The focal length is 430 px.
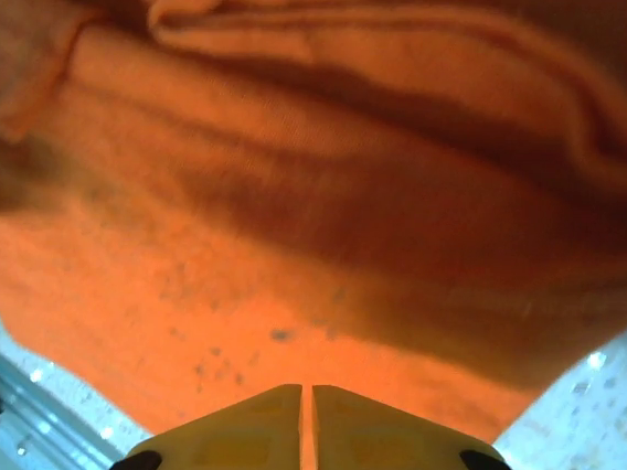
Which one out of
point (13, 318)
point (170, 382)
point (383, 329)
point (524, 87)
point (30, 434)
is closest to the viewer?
point (524, 87)

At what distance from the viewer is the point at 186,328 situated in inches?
5.31

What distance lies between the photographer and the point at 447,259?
0.09m

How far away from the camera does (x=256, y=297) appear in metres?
0.11

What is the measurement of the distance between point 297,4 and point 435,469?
85 mm

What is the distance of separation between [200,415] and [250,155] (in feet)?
0.36

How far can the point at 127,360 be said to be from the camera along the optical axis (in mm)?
167

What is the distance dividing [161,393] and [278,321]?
8.2 centimetres

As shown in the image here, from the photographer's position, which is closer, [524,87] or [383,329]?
[524,87]

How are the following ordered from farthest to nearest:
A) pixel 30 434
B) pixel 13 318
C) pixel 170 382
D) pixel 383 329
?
pixel 30 434
pixel 13 318
pixel 170 382
pixel 383 329

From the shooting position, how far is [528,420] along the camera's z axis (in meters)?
0.11

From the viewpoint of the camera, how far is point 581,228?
0.255 feet

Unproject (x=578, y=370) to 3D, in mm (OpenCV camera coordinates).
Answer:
(60, 31, 98)

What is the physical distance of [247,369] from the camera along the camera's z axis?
0.425 feet

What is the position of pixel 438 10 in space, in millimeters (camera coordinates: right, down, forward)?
(22, -39, 77)

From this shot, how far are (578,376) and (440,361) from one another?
31mm

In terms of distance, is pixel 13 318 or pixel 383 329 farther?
pixel 13 318

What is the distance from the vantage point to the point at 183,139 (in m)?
0.10

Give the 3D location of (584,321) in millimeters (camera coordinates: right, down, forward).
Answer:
(51, 16, 82)

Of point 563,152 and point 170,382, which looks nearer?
point 563,152

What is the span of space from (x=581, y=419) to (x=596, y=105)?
7.4cm

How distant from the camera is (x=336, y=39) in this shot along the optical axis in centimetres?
8.5

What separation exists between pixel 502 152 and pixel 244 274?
2.60 inches
